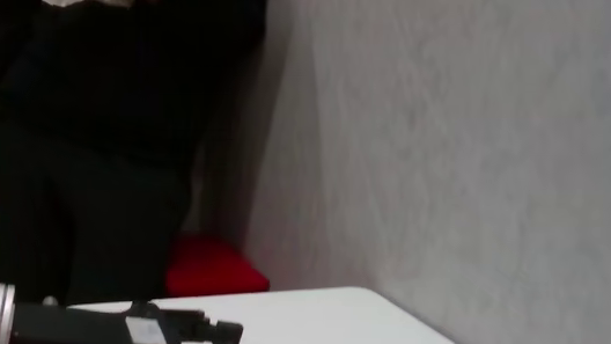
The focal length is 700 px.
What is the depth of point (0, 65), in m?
1.28
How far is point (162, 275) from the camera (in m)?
1.39
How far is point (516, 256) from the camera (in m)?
0.75
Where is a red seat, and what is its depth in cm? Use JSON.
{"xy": [207, 268], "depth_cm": 144.1}
